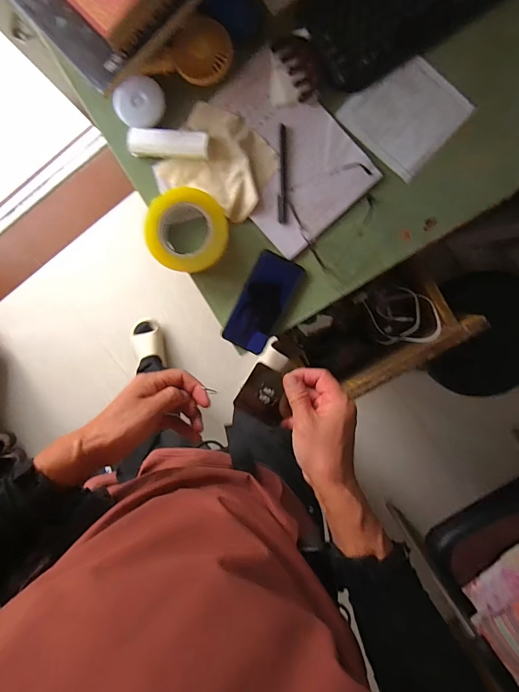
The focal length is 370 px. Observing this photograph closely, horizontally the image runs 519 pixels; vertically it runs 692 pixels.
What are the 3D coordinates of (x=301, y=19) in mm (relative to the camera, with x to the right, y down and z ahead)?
(59, -478, 520)

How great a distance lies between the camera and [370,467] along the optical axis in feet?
4.61

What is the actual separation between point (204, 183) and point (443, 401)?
1.06 m

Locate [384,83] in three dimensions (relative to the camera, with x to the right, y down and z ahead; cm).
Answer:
(18.5, -39.7, 55.1)

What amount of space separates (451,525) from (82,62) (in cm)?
130.7

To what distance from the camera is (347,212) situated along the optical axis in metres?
0.58

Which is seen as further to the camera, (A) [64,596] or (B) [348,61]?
(B) [348,61]

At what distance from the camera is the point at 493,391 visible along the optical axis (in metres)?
1.13

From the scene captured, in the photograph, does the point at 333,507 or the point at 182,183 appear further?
the point at 182,183

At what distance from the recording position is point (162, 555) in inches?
11.59

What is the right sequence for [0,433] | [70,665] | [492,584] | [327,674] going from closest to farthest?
[70,665] → [327,674] → [492,584] → [0,433]

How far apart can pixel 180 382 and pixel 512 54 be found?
680 millimetres

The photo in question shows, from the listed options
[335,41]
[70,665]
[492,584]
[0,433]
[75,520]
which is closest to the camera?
[70,665]

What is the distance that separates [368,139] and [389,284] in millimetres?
251

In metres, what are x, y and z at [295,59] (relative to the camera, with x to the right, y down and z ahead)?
(0.050, -0.423, 0.527)

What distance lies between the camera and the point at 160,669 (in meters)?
0.21

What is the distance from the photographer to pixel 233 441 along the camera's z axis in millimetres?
596

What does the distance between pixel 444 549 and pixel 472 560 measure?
66mm

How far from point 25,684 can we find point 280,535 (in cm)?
24.8

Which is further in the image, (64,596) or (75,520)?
(75,520)

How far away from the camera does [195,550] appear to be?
307mm

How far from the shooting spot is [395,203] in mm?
583

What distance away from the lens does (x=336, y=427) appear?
1.338 ft
